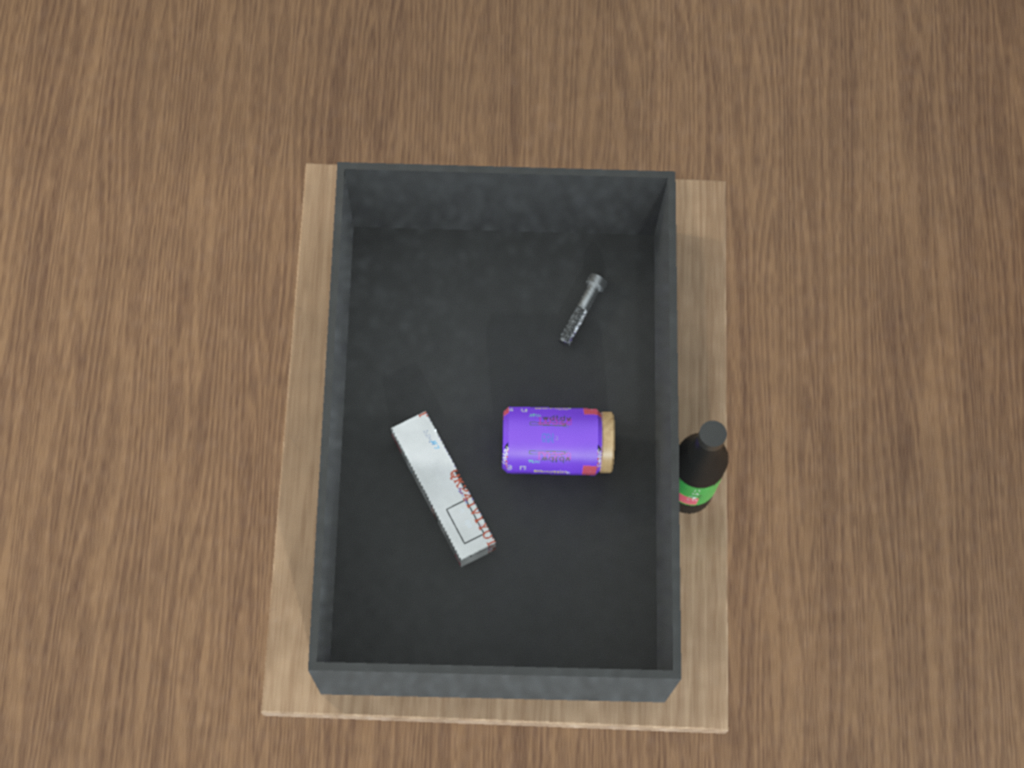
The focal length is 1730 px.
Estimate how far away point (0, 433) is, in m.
2.81
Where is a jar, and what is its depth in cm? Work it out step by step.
Position in the image: (558, 441)
Opposite edges: (503, 439), (614, 442)
Size in pixels = √((614 - 503)² + (442 - 439)²) = 111 px
Physical size ≈ 13.1 cm
Depth = focal length · physical size / size in pixels = 1730 · 13.1 / 111 = 204.2 cm
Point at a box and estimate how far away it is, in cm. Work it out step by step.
Position in the image: (443, 489)
Opposite edges: (407, 420), (479, 557)
Size in pixels = √((479 - 407)² + (557 - 420)²) = 155 px
Physical size ≈ 18.8 cm
Depth = focal length · physical size / size in pixels = 1730 · 18.8 / 155 = 209.8 cm
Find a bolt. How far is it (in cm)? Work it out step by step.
Position in the image: (582, 307)
Opposite edges: (565, 345), (599, 276)
Size in pixels = √((599 - 565)² + (345 - 276)²) = 77 px
Physical size ≈ 10.0 cm
Depth = focal length · physical size / size in pixels = 1730 · 10.0 / 77 = 224.7 cm
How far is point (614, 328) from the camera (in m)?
2.16
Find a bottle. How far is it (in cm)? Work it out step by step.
Position in the image: (701, 466)
Opposite edges: (679, 467), (726, 467)
Size in pixels = 726 - 679 = 47 px
Physical size ≈ 5.3 cm
Depth = focal length · physical size / size in pixels = 1730 · 5.3 / 47 = 195.1 cm
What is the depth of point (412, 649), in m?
2.03
